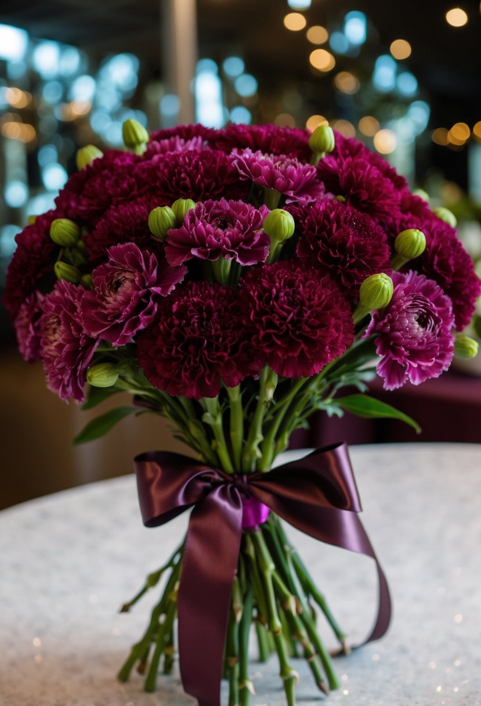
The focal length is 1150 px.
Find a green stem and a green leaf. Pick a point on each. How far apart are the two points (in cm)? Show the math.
Green stem: at (236, 425), depth ≈ 71.8 cm
Green leaf: at (373, 409), depth ≈ 78.4 cm
Gap across the image ≈ 9.4 cm
Depth gap = 78.4 - 71.8 = 6.6 cm
Total distance = √(gap across the image² + depth gap²) = √(9.4² + 6.6²) = 11.5 cm
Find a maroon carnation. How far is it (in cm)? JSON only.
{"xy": [196, 342], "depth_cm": 63.7}
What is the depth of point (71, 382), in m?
0.668
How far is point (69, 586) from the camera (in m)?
0.941
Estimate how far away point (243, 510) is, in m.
0.743
